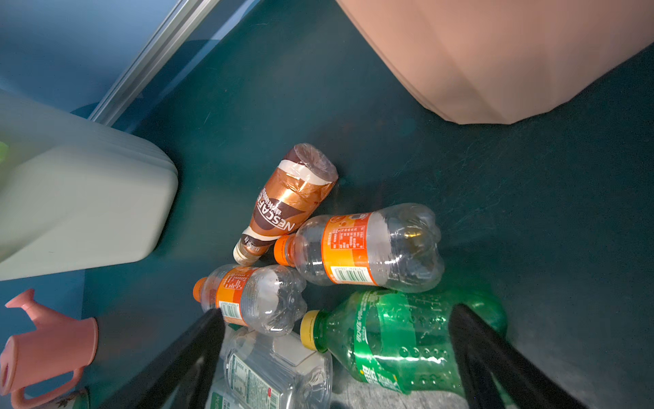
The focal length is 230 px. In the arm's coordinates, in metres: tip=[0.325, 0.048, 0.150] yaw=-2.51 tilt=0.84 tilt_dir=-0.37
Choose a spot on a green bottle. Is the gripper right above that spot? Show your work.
Green bottle: pixel (385, 333)
Going straight down, the gripper lands at: (388, 286)
Error right in the image ≈ -0.001 m
Error up in the image ≈ -0.027 m
Image right, in the arm's axes = (cos(yaw), sin(yaw)) = (cos(-2.51), sin(-2.51)) = (-0.807, -0.590)
Image up, in the arm's axes = (-sin(yaw), cos(yaw)) = (0.590, -0.807)
Move = error right * image right + error up * image up = -0.001 * (-0.807, -0.590) + (-0.027) * (0.590, -0.807) = (-0.015, 0.022) m
New position = tip + move = (0.325, 0.048) + (-0.015, 0.022) = (0.310, 0.070) m
Length of the move = sqrt((-0.015)^2 + 0.022^2) = 0.027 m
Lined up (within 0.02 m)? 0.027 >= 0.02, so no
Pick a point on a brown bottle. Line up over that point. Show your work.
Brown bottle: pixel (300, 183)
Going straight down, the gripper lands at: (388, 286)
Error right in the image ≈ -0.073 m
Error up in the image ≈ 0.081 m
Image right, in the arm's axes = (cos(yaw), sin(yaw)) = (cos(-2.51), sin(-2.51)) = (-0.807, -0.590)
Image up, in the arm's axes = (-sin(yaw), cos(yaw)) = (0.590, -0.807)
Move = error right * image right + error up * image up = -0.073 * (-0.807, -0.590) + 0.081 * (0.590, -0.807) = (0.107, -0.022) m
New position = tip + move = (0.325, 0.048) + (0.107, -0.022) = (0.432, 0.026) m
Length of the move = sqrt(0.107^2 + (-0.022)^2) = 0.109 m
Lined up before the move (within 0.02 m)? 0.109 >= 0.02, so no
